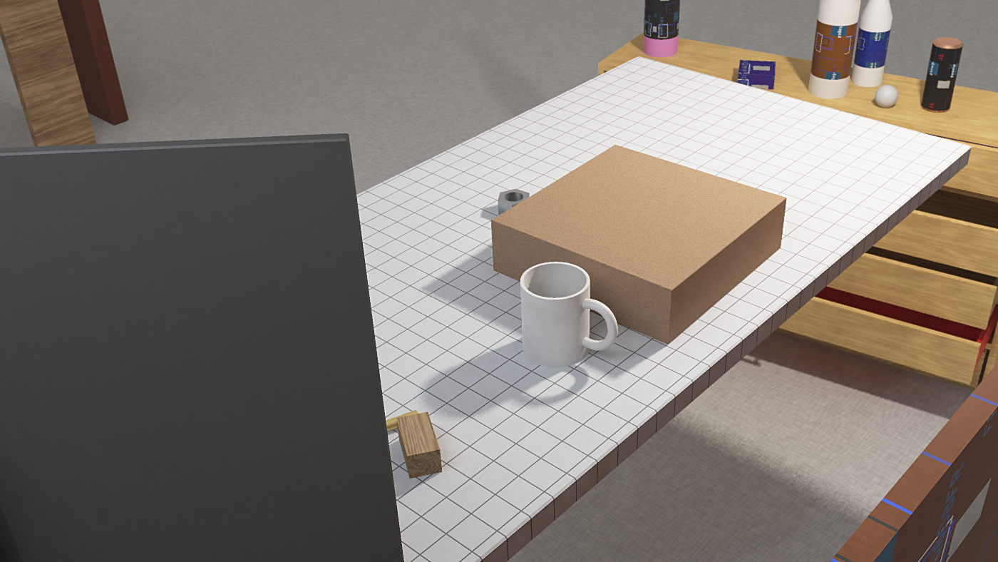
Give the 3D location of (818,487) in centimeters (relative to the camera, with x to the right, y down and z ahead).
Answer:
(59.7, 38.6, 197.5)

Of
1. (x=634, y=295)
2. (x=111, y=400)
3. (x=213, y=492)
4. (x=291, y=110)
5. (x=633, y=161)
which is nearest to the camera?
(x=111, y=400)

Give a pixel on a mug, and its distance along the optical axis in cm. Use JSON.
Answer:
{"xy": [560, 318], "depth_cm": 104.3}

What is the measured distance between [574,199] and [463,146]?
33.5cm

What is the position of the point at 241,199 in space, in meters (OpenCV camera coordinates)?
(-0.131, -0.041, 0.536)

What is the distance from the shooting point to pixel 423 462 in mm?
943

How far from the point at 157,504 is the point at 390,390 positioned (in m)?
0.419

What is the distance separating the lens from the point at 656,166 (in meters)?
1.293

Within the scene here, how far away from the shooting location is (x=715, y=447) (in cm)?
207.8

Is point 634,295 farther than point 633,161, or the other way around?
point 633,161

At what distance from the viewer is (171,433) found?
2.034 ft

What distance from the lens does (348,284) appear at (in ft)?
1.854

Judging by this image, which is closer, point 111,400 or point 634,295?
point 111,400

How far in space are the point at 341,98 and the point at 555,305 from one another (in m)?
2.738

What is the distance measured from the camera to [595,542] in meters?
1.883

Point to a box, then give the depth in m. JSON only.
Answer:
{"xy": [644, 237], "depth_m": 1.153}

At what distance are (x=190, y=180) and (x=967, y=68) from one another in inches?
142.25

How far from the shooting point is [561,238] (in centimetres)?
115.8

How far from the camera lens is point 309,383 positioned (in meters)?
0.601
